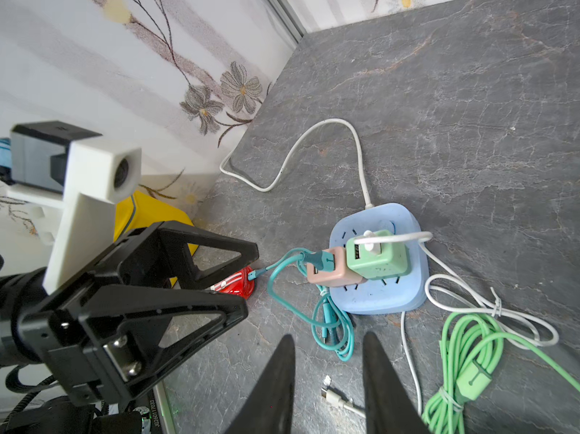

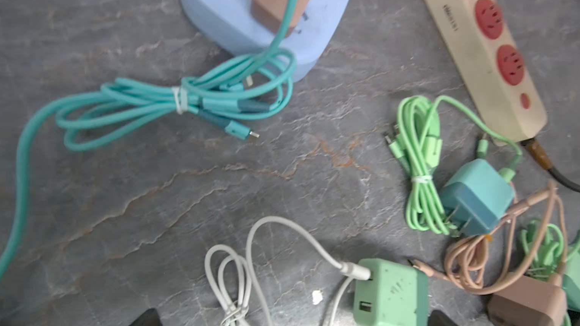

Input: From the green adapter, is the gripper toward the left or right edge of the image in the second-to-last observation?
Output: Left
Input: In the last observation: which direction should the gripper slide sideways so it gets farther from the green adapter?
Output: Left
